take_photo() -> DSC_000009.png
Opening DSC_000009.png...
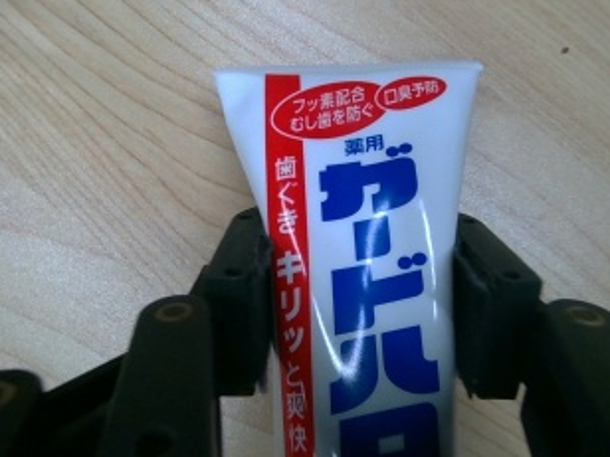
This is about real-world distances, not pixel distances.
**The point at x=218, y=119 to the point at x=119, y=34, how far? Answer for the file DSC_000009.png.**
34 mm

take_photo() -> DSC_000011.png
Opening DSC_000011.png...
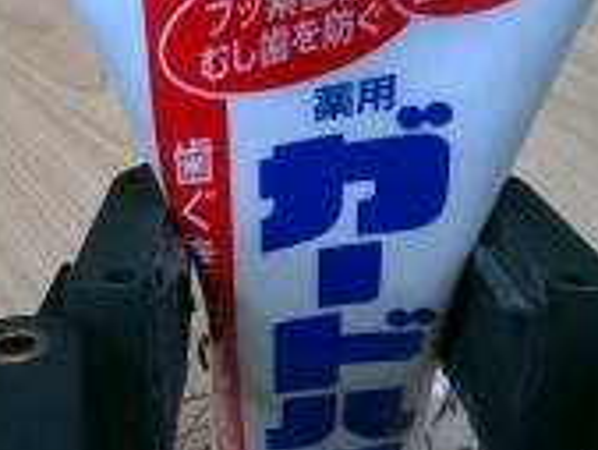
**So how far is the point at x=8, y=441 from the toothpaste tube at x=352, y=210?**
39 mm

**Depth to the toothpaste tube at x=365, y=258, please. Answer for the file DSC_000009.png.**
74 mm

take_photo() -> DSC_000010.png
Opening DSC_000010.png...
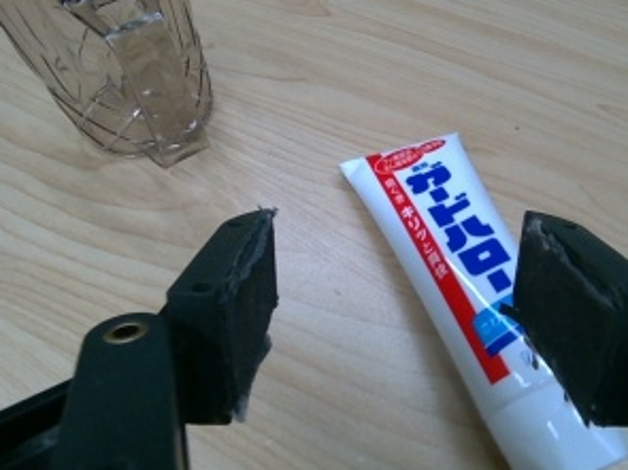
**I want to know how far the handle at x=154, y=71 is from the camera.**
209 mm

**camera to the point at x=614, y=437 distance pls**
123 mm

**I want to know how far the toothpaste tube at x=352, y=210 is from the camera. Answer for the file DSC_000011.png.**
79 mm

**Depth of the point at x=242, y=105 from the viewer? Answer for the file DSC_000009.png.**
86 mm

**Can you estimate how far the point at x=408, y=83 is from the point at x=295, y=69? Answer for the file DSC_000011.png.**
10 mm

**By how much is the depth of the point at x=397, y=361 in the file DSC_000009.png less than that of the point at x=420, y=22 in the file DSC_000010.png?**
209 mm

